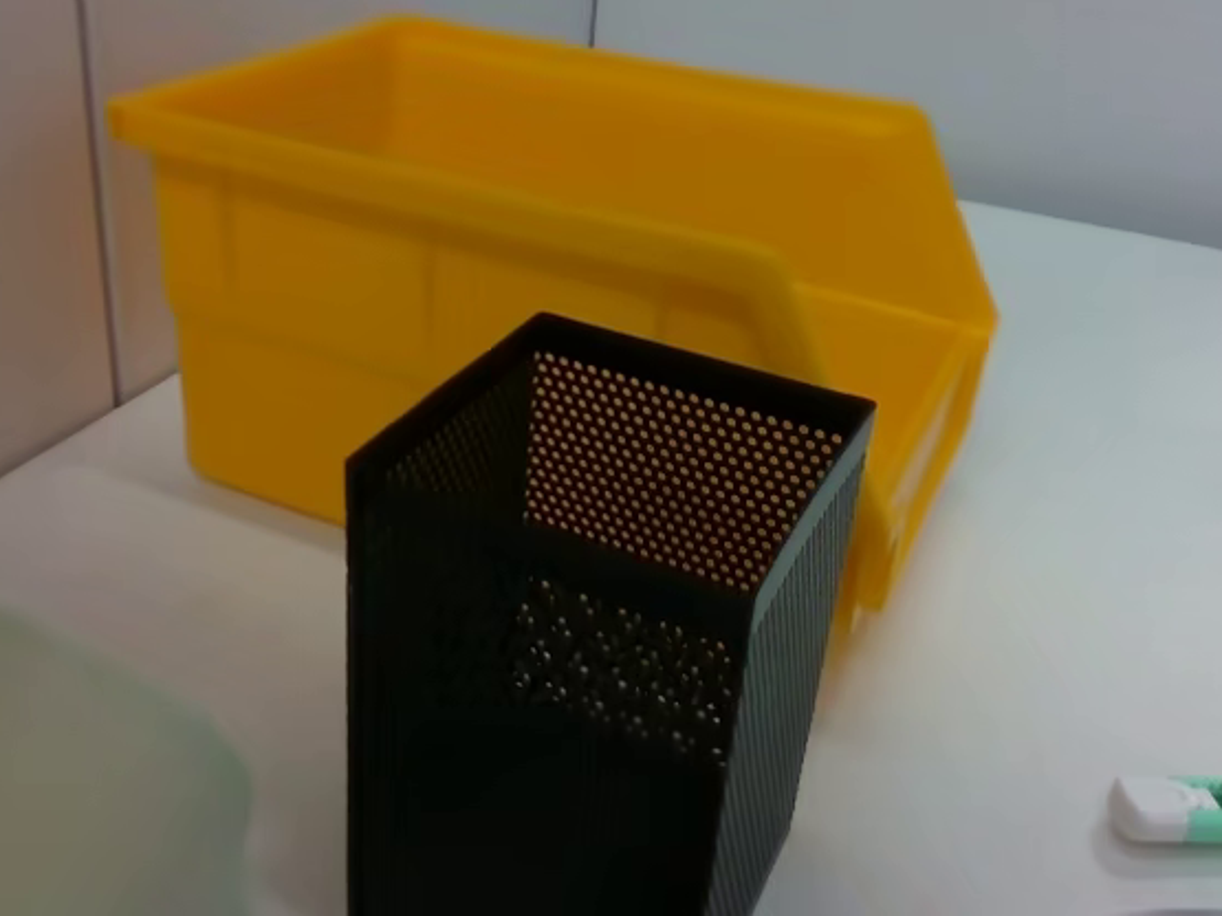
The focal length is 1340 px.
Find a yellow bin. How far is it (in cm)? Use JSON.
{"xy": [386, 190], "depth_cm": 31.5}
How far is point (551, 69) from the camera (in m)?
0.43
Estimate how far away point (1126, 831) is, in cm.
30.1
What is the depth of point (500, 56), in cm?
43.4
